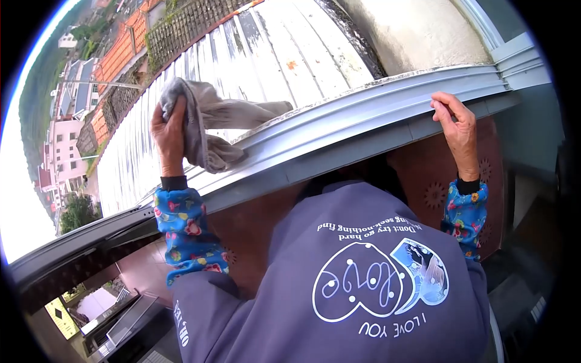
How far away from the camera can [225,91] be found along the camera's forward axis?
5.097ft

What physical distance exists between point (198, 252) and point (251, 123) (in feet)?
0.978

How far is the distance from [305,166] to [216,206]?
0.265 metres

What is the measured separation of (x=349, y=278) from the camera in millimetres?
155

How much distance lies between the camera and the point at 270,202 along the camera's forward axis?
136.8cm

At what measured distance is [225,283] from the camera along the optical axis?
26.5 centimetres

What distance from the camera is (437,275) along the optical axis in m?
0.128

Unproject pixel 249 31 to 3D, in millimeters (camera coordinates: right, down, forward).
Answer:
(-350, -1592, 1399)

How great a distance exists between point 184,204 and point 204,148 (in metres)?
0.101

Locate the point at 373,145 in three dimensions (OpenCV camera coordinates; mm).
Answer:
(186, -84, 348)

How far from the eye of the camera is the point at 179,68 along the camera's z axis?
1.706 metres

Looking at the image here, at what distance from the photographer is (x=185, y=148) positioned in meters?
0.285

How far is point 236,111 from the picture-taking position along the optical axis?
370mm

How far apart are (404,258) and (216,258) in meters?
0.287

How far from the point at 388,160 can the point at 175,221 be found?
42.24 inches

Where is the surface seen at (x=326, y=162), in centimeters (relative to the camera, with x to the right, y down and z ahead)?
(9.0, -5.0, 38.4)

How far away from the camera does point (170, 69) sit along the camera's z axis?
68.15 inches
